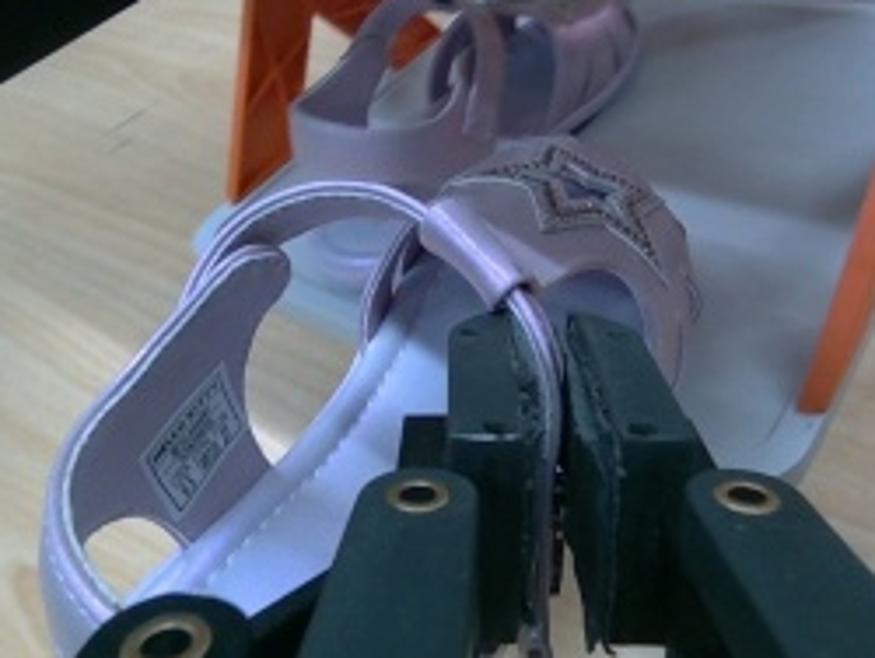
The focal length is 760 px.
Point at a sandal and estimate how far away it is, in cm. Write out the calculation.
Position in the image: (544, 236)
Opposite edges: (56, 465), (692, 270)
Apparent size = √((692 - 56)² + (465 - 270)²) = 665 px
True size ≈ 12.6 cm
Depth = focal length · true size / apparent size = 760 · 12.6 / 665 = 14.4 cm
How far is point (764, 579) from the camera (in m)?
0.059
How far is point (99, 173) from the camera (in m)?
0.384
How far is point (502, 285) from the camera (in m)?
0.110
